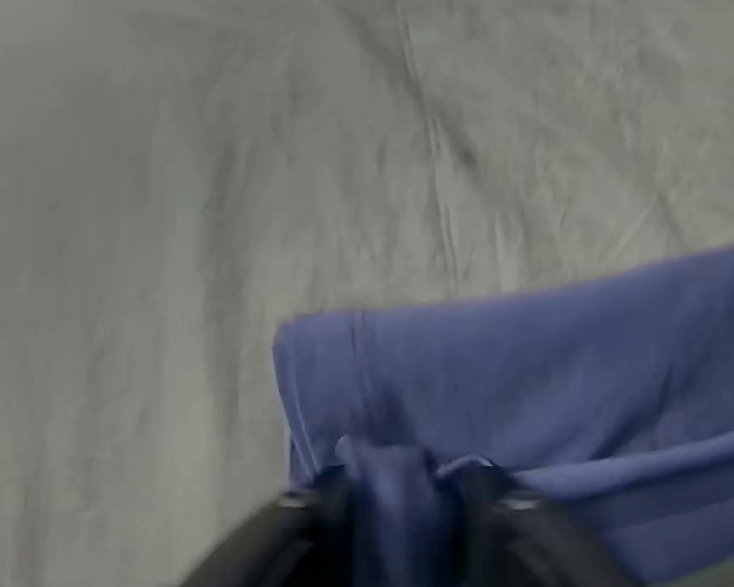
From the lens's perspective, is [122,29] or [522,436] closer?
[522,436]

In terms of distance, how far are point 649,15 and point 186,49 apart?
0.811 ft

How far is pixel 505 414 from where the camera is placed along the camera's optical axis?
0.409ft

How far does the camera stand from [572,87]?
0.175 m

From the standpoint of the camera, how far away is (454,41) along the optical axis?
184 mm

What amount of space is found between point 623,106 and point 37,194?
254mm

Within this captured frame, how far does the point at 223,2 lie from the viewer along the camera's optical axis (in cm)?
20.2

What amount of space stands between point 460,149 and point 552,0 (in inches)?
4.83

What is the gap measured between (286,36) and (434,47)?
6.7cm

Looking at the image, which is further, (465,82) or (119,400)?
(465,82)

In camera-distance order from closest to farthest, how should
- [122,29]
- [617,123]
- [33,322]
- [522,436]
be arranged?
[522,436] < [33,322] < [617,123] < [122,29]

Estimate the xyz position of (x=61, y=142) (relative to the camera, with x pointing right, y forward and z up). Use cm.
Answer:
(-13.8, 17.3, 6.4)

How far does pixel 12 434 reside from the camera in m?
0.129

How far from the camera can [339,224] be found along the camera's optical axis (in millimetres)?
151

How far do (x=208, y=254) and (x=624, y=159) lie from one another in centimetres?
16.1

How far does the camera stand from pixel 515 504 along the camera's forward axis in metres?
0.083

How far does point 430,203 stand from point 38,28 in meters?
0.272

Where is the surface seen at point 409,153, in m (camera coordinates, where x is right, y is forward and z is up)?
(0.015, 0.161, 0.050)

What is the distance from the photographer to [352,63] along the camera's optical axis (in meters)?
0.179

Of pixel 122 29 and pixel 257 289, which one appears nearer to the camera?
pixel 257 289

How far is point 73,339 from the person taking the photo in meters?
0.142

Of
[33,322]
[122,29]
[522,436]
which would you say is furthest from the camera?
[122,29]

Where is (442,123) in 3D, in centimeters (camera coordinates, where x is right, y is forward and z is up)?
(2.8, 16.7, 6.5)
